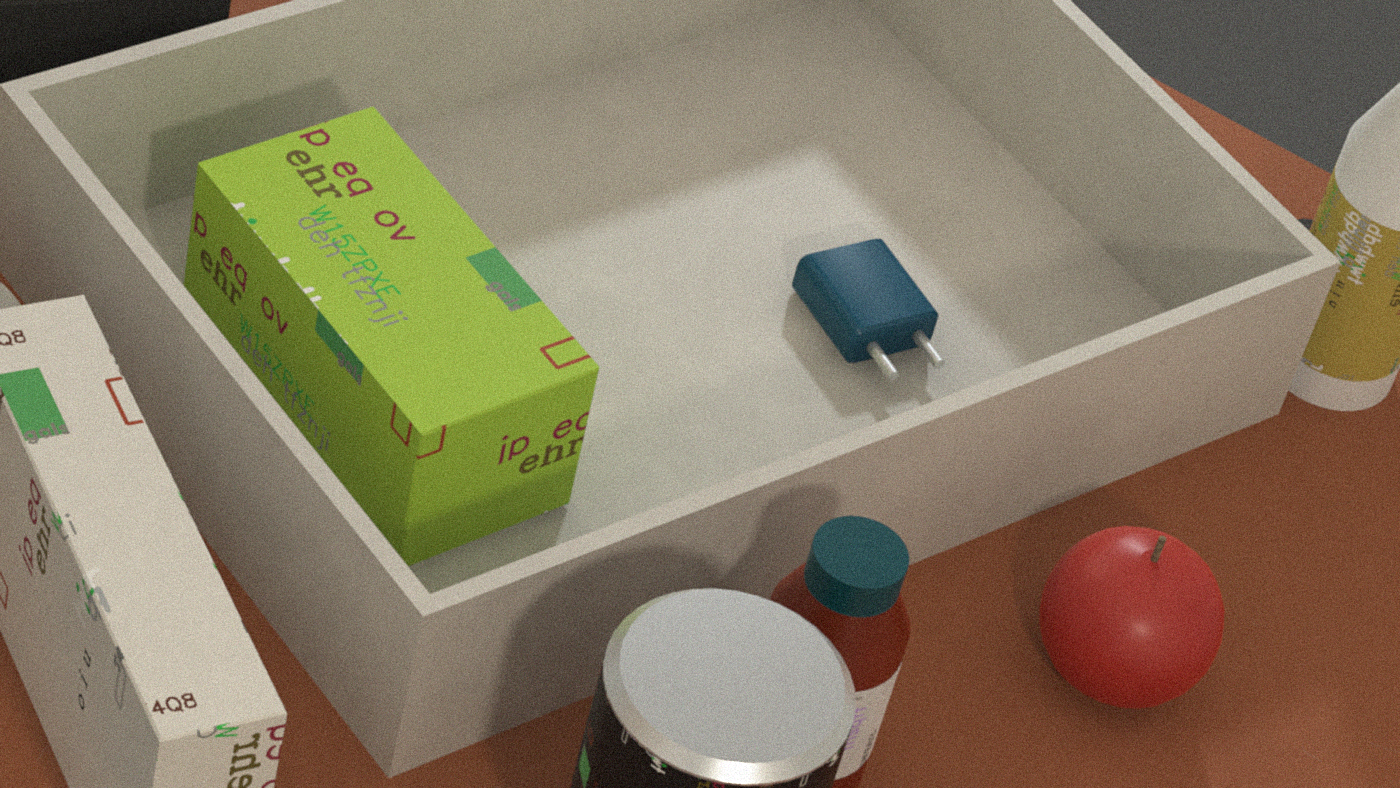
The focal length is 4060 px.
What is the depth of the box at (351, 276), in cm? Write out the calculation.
True span: about 15.6 cm
Edges: (248, 147), (541, 513)
Span in the image = sqrt((541 - 248)^2 + (513 - 147)^2) = 469 px
Depth = focal length * true span / span in the image = 4060 * 15.6 / 469 = 135.0 cm
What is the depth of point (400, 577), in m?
1.213
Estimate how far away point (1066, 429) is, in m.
1.365
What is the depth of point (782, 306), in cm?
143.9
